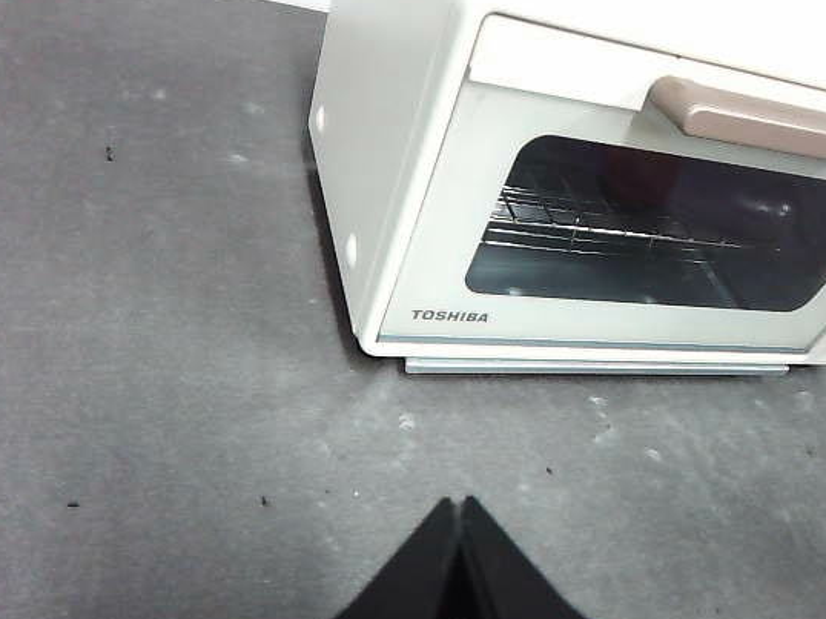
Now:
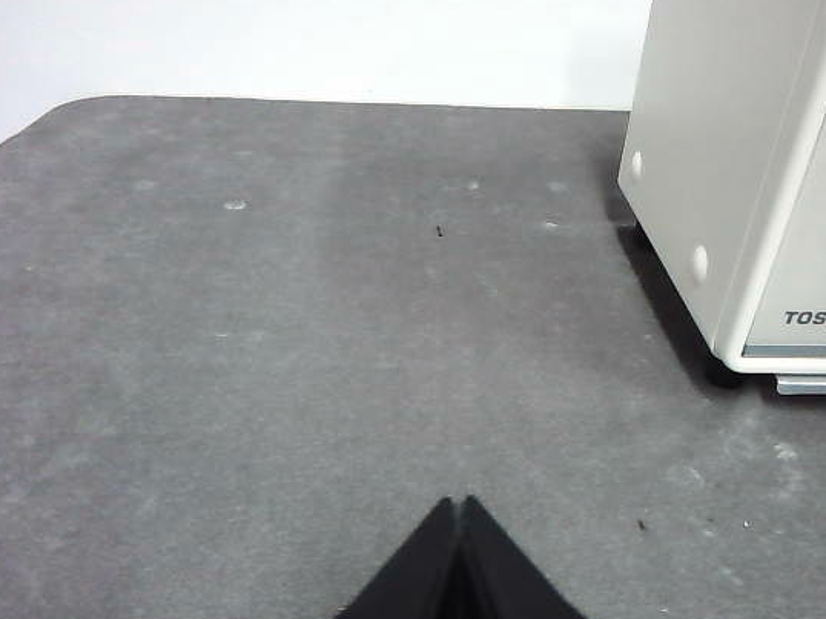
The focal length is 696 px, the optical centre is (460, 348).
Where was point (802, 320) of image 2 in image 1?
[426, 316]
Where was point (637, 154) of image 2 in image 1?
[322, 109]
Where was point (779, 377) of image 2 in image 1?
[408, 359]
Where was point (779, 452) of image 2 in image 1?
[401, 422]
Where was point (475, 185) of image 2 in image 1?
[161, 94]
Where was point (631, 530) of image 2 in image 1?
[253, 506]
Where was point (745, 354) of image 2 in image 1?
[379, 340]
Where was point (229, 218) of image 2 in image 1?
out of view
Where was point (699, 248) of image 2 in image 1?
[352, 236]
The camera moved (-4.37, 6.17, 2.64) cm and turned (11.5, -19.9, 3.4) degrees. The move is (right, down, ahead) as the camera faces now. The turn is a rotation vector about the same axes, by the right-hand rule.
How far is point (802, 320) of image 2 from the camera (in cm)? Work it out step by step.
In image 1: (426, 316)
Lens distortion: small
With the camera's turn undone = (426, 316) rotated by (-11.5, 19.9, -3.4) degrees = (678, 454)
Parallax in y = 454 - 320 = 134 px
Pixels from centre = 454 - 348 = 106 px
Depth = (focal length * move down - pixels from centre * move ahead) / parallax = (696 * 6.17 - 106 * 2.64) / 134 = (4294.32 - 279.84) / 134 = 4014.48 / 134 = 30.0 cm
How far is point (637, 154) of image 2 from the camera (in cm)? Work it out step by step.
In image 1: (322, 109)
Lens distortion: small
With the camera's turn undone = (322, 109) rotated by (-11.5, 19.9, -3.4) degrees = (559, 261)
Parallax in y = 261 - 154 = 107 px
Pixels from centre = 261 - 348 = -87 px
Depth = (focal length * move down - pixels from centre * move ahead) / parallax = (696 * 6.17 - (-87) * 2.64) / 107 = (4294.32 - (-229.68)) / 107 = 4524 / 107 = 42.3 cm
